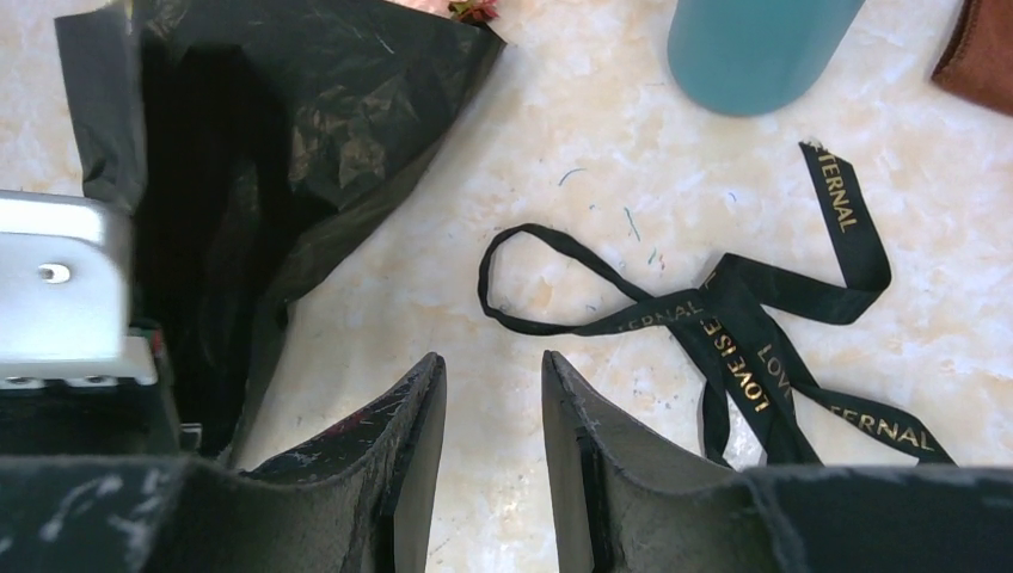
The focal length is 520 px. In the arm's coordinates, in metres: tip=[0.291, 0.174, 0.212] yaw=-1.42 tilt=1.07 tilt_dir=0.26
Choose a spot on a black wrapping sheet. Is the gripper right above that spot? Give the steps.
Black wrapping sheet: pixel (265, 110)
Where the gripper would land: (557, 378)
Gap right in the image ≈ -0.173 m
Gap up in the image ≈ 0.164 m
Image right, in the arm's axes = (cos(yaw), sin(yaw)) = (cos(-1.42), sin(-1.42)) = (0.150, -0.989)
Image up, in the arm's axes = (-sin(yaw), cos(yaw)) = (0.989, 0.150)
Move = gap right * image right + gap up * image up = -0.173 * (0.150, -0.989) + 0.164 * (0.989, 0.150) = (0.136, 0.196) m
New position = tip + move = (0.291, 0.174) + (0.136, 0.196) = (0.427, 0.370) m
Distance to move = sqrt(0.136^2 + 0.196^2) = 0.239 m
Lined up (within 0.02 m)? 0.239 >= 0.02, so no
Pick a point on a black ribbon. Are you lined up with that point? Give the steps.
Black ribbon: pixel (736, 345)
Where the gripper would land: (557, 378)
Gap right in the image ≈ 0.111 m
Gap up in the image ≈ 0.020 m
Image right, in the arm's axes = (cos(yaw), sin(yaw)) = (cos(-1.42), sin(-1.42)) = (0.150, -0.989)
Image up, in the arm's axes = (-sin(yaw), cos(yaw)) = (0.989, 0.150)
Move = gap right * image right + gap up * image up = 0.111 * (0.150, -0.989) + 0.020 * (0.989, 0.150) = (0.036, -0.107) m
New position = tip + move = (0.291, 0.174) + (0.036, -0.107) = (0.327, 0.067) m
Distance to move = sqrt(0.036^2 + (-0.107)^2) = 0.113 m
Lined up (within 0.02 m)? 0.113 >= 0.02, so no
